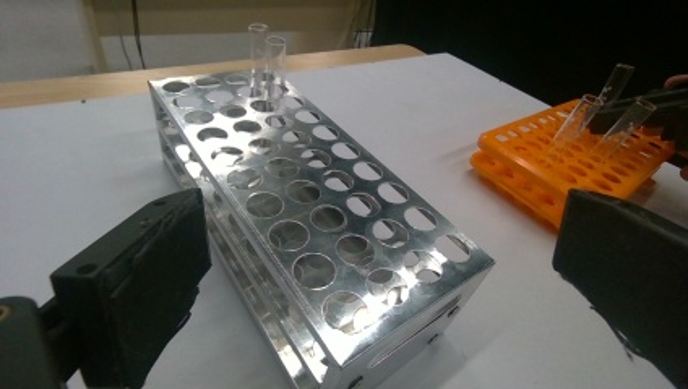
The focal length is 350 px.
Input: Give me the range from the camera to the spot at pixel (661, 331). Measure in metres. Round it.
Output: 0.07 m
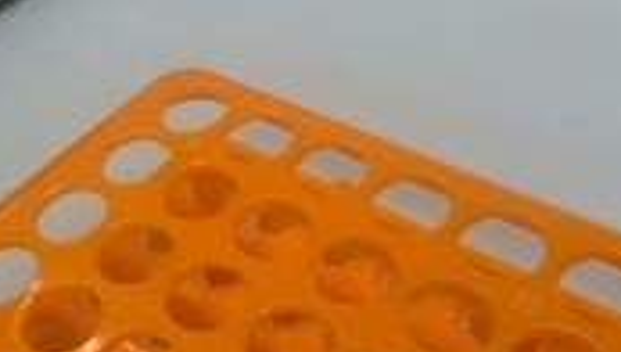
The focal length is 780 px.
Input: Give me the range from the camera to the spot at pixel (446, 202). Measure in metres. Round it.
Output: 0.19 m
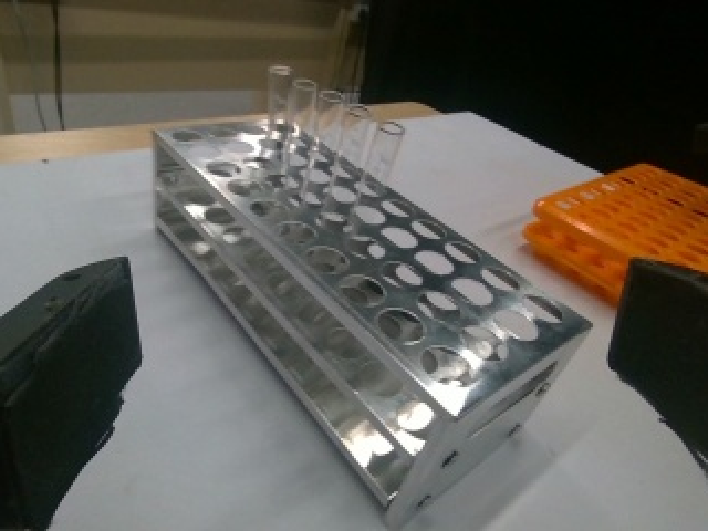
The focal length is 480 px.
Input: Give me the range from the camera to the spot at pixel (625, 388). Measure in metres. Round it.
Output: 0.30 m
